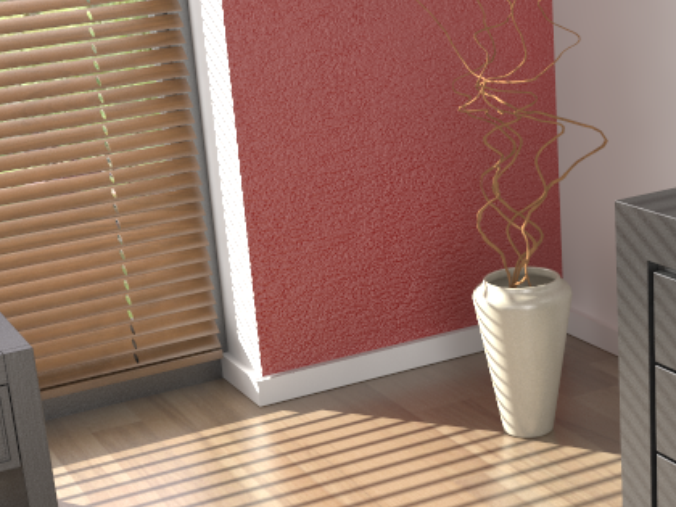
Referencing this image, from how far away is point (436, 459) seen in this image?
2.81m

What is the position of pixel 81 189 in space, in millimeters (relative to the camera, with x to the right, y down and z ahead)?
(-553, -138, 3075)

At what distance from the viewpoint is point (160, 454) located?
295 cm

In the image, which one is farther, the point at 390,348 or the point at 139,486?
the point at 390,348

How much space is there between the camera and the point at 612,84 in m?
3.14

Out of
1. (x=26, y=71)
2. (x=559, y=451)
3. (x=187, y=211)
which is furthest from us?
(x=187, y=211)

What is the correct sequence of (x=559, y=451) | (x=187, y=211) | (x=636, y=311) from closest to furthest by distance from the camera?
(x=636, y=311)
(x=559, y=451)
(x=187, y=211)

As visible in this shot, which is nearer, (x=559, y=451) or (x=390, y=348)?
(x=559, y=451)

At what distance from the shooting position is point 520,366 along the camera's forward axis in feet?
9.20

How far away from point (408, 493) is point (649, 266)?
0.74m

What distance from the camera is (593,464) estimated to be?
2732 mm

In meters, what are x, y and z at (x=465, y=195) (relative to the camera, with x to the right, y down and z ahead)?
(0.29, -0.13, 3.30)

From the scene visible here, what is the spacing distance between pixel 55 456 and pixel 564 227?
1309mm

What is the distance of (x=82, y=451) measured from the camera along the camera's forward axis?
9.85 feet

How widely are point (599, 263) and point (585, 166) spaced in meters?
0.23

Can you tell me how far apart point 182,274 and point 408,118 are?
616mm

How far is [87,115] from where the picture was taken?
3.06 meters

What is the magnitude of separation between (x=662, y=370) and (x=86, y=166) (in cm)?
141

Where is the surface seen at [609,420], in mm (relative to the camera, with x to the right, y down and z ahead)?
(557, 344, 2928)

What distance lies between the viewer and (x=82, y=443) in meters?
3.05

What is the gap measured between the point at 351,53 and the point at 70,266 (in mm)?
766

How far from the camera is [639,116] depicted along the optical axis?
3.07 meters
